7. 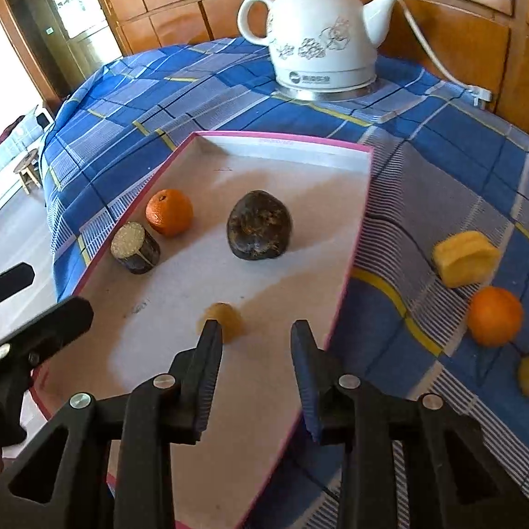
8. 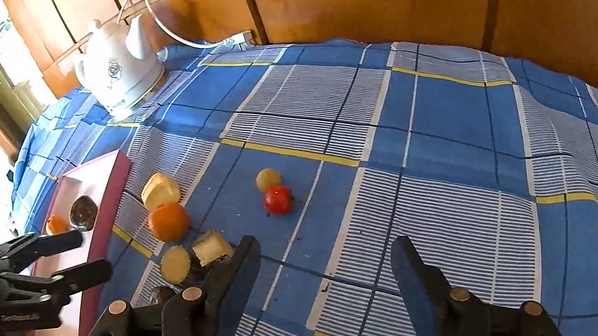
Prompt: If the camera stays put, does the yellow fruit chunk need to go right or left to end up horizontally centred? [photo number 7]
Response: Left

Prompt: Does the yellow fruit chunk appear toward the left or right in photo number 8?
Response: Left

